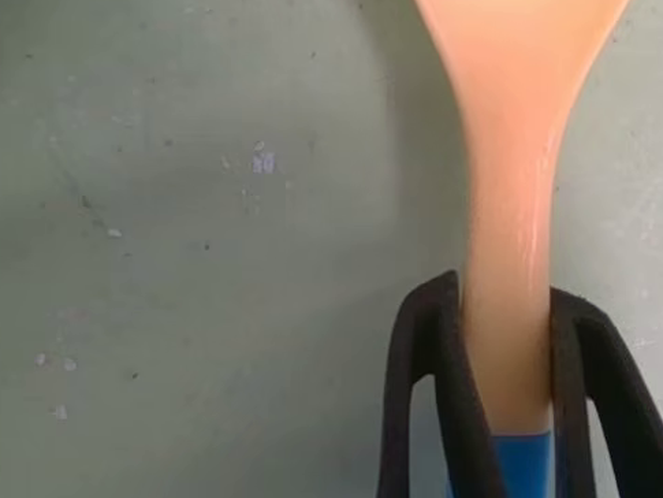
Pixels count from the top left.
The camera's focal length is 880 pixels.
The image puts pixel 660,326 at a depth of 133 mm.
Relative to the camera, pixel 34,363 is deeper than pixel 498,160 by 27 mm.
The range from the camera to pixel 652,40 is 128 mm.
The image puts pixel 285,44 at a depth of 132 mm.
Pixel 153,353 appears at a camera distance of 139 mm.
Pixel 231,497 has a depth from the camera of 141 mm.
